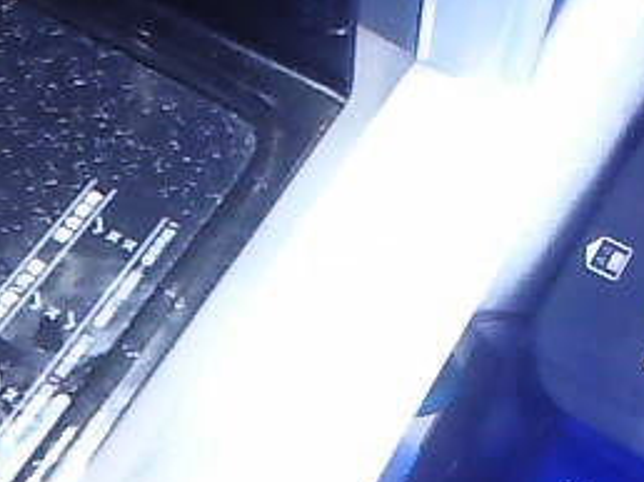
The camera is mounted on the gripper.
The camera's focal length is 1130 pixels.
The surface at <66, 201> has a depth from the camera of 0.283 m.
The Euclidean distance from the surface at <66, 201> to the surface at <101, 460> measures 0.063 m.
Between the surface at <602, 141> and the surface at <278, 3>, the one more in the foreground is the surface at <278, 3>.
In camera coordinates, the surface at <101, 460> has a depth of 0.268 m.
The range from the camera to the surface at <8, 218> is 0.280 m.
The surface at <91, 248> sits 0.277 m from the camera.
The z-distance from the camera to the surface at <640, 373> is 0.589 m.
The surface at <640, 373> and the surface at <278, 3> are 0.370 m apart.
